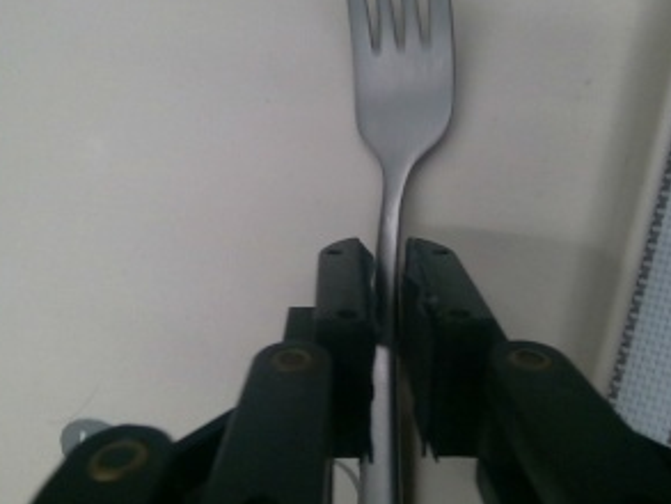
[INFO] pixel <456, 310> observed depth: 72mm
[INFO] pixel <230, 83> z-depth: 134mm
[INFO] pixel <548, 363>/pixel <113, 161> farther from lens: pixel <113, 161>
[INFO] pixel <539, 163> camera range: 110mm
